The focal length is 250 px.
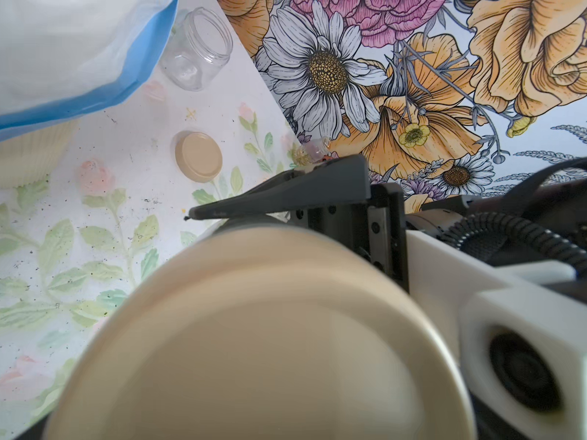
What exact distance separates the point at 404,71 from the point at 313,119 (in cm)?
23.8

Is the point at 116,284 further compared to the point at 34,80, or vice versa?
the point at 116,284

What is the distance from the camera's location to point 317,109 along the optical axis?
2.209 feet

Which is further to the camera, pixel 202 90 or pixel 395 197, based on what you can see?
pixel 202 90

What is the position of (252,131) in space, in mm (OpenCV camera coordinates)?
(-95, -189, 549)

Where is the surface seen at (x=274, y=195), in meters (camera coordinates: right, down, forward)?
(-0.009, -0.011, 0.111)

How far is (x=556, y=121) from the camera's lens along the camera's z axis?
20.09 inches

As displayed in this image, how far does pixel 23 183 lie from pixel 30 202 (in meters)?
0.024

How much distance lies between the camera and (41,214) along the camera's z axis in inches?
10.55

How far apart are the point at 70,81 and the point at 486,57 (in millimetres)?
643

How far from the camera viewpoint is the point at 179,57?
1.430 ft

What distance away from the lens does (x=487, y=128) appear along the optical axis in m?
0.558

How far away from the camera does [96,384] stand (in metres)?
0.042

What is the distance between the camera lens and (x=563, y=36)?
43.9cm

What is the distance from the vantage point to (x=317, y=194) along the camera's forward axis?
113 mm

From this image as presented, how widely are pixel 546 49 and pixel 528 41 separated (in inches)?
1.24

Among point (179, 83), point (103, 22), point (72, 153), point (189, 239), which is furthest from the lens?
point (179, 83)

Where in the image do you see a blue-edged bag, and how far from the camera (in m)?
[44, 103], 0.116 m
